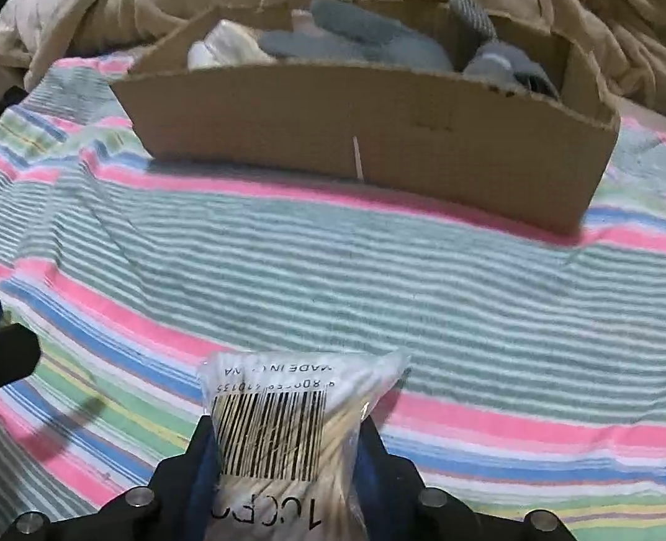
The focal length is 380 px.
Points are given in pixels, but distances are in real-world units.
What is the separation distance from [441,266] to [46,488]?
6.82 inches

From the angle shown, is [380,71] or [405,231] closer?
[380,71]

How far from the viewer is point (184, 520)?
0.061 metres

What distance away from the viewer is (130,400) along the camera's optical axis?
139mm

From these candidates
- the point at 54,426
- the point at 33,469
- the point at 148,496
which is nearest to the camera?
the point at 148,496

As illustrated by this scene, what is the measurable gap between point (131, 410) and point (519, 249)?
0.183 metres

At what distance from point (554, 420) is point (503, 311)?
48 millimetres

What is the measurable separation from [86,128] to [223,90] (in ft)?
0.810

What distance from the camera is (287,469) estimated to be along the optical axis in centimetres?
9.1

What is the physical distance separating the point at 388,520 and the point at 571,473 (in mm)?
88

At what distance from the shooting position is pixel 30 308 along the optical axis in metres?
0.156

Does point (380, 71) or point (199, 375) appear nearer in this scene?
point (199, 375)

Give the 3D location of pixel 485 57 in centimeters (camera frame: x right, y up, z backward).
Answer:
(8.3, 11.6, -17.1)

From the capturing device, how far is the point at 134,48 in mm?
477

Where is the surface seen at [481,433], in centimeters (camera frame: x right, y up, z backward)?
(5.7, -5.8, -12.4)

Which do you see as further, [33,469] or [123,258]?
[123,258]

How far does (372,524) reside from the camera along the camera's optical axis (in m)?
0.074

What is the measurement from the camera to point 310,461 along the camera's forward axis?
3.63 inches

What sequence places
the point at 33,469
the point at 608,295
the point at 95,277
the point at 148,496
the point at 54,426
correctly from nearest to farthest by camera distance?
the point at 148,496, the point at 33,469, the point at 54,426, the point at 608,295, the point at 95,277

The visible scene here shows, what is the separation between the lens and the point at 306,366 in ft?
0.355

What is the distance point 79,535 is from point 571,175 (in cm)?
20.0

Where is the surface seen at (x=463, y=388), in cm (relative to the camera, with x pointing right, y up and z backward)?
(5.0, -4.2, -13.3)

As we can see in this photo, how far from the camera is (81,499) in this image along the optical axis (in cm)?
9.3
